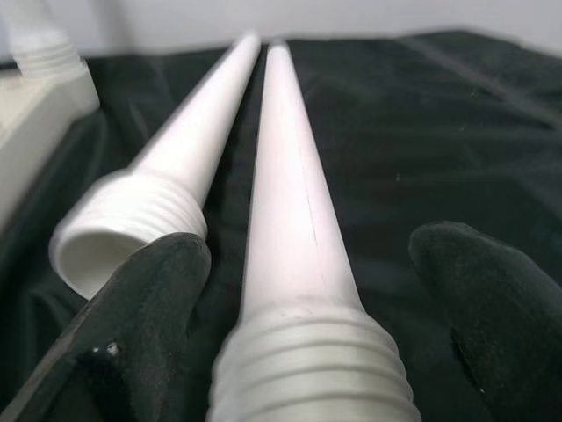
[request] What's the depth of the point at <505, 366> in this frame? Answer in a sentence.
[reply] Relative to the camera, the point at <505, 366> sits at a depth of 6.6 centimetres.
[request] distance from camera to the point at <262, 194>? Answer in a sentence.
[reply] The camera is separated from the point at <262, 194> by 14.5 centimetres.
[request] Does the point at <117, 275> sit beyond the 10 centimetres mark from the camera? Answer yes or no.
[reply] no
[request] depth of the point at <282, 267>
Answer in a sentence.
[reply] In this image, the depth of the point at <282, 267> is roughly 10.9 centimetres.
[request] How far away does the point at <44, 134> sit from the point where this was shot? Answer in a sentence.
[reply] Along the camera's viewing axis, the point at <44, 134> is 24.0 centimetres out.
[request] Estimate depth: the point at <66, 52>. Answer in a sentence.
[reply] The image puts the point at <66, 52> at a depth of 28.6 centimetres.
